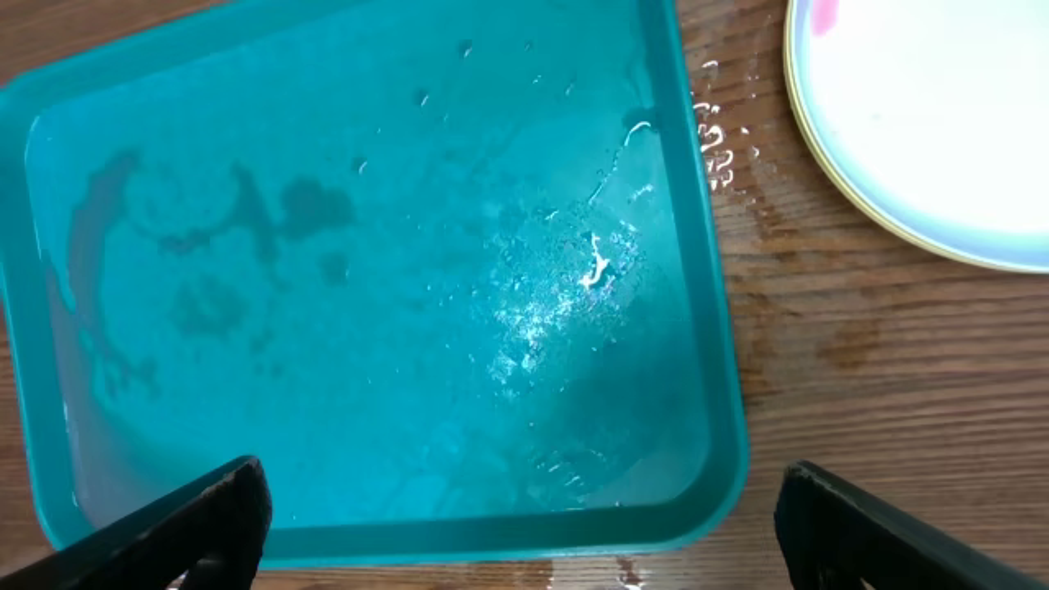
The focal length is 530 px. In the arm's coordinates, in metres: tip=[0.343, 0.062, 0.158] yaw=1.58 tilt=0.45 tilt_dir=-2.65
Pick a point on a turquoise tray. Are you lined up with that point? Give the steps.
Turquoise tray: pixel (363, 267)
Where the gripper would land: (594, 354)
Gap right in the image ≈ -0.124 m
Gap up in the image ≈ 0.041 m
Image right, in the arm's axes = (cos(yaw), sin(yaw)) = (cos(1.58), sin(1.58)) = (-0.009, 1.000)
Image up, in the arm's axes = (-sin(yaw), cos(yaw)) = (-1.000, -0.009)
Move = gap right × image right + gap up × image up = -0.124 × (-0.009, 1.000) + 0.041 × (-1.000, -0.009) = (-0.040, -0.124) m
New position = tip + move = (0.343, 0.062) + (-0.040, -0.124) = (0.303, -0.062) m
Length of the move = √((-0.040)² + (-0.124)²) = 0.130 m
Lined up (within 0.02 m)? 0.130 ≥ 0.02, so no
